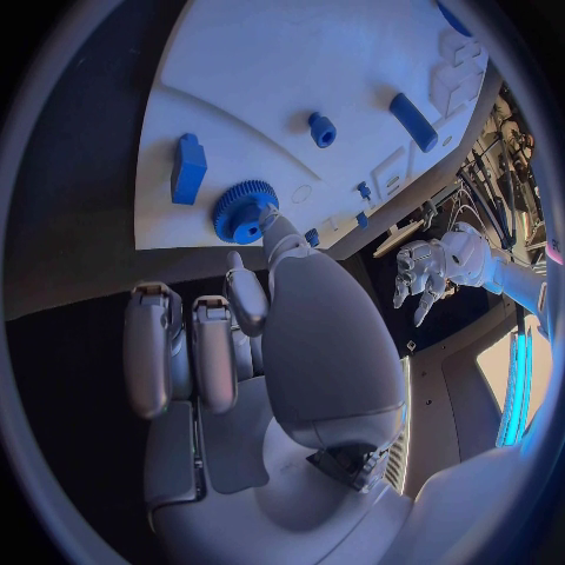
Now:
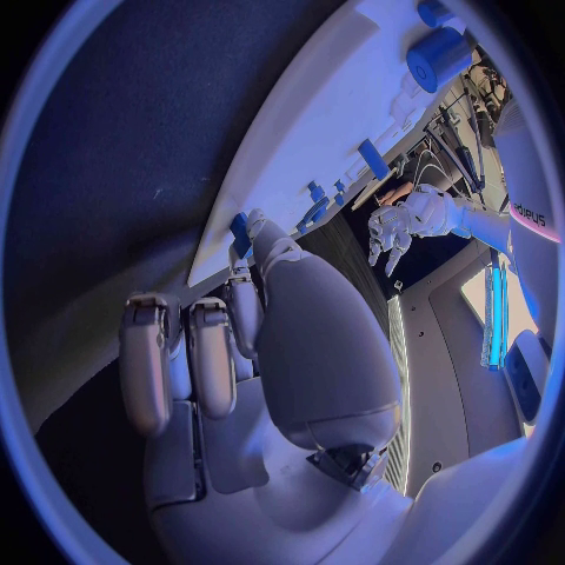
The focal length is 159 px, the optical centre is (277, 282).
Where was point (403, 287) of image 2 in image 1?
[415, 349]
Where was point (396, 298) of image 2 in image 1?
[407, 359]
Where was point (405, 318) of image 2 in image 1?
[414, 383]
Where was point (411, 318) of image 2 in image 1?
[420, 384]
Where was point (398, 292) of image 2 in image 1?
[410, 353]
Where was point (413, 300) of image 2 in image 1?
[425, 365]
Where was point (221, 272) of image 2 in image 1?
[195, 257]
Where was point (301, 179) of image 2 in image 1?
[297, 96]
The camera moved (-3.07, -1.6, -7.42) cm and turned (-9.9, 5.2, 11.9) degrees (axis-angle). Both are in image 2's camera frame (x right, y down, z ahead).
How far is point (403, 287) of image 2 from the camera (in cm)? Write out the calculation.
Same point in image 1: (415, 349)
Lens distortion: too large to triangulate
Depth ≈ 262.6 cm
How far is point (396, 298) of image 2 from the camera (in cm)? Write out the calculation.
Same point in image 1: (407, 359)
Lens distortion: too large to triangulate
Depth ≈ 264.0 cm
